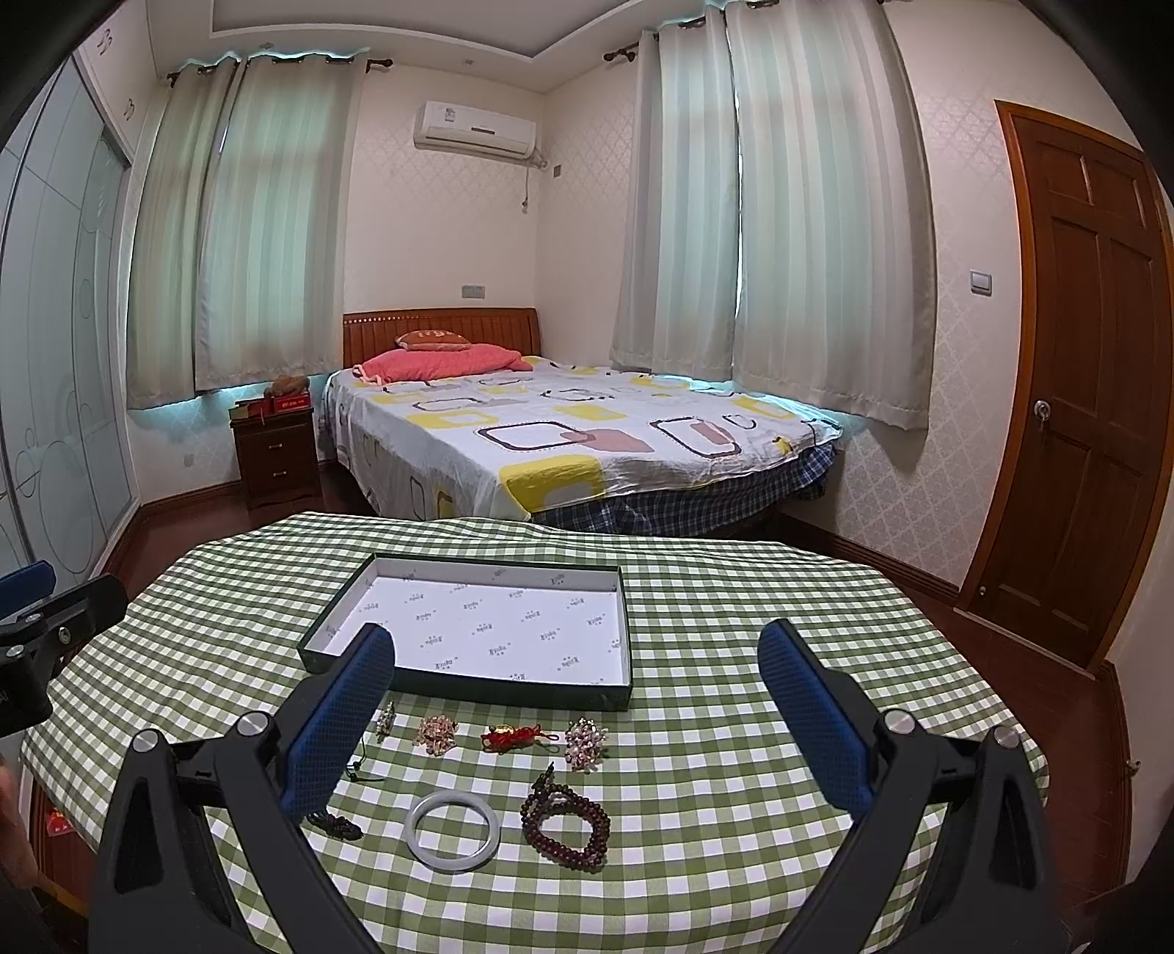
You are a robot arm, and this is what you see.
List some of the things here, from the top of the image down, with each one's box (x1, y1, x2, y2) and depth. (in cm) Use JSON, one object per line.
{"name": "beige curtain", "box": [612, 7, 738, 381], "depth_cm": 199.0}
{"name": "white air conditioner", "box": [414, 101, 536, 161], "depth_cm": 204.5}
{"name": "bed", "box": [325, 308, 840, 536], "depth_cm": 95.8}
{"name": "red pillow", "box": [396, 329, 470, 351], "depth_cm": 232.7}
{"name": "red pillow", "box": [354, 343, 532, 385], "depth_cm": 215.6}
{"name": "wooden nightstand", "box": [231, 409, 321, 509], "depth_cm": 194.9}
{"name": "shallow box tray", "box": [299, 553, 632, 711], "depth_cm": 48.0}
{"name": "black cord bracelet", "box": [520, 763, 610, 870], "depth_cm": 28.9}
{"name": "white jade bangle", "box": [404, 790, 500, 873], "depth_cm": 27.5}
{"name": "black cord bracelet", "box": [305, 810, 362, 841], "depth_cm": 23.1}

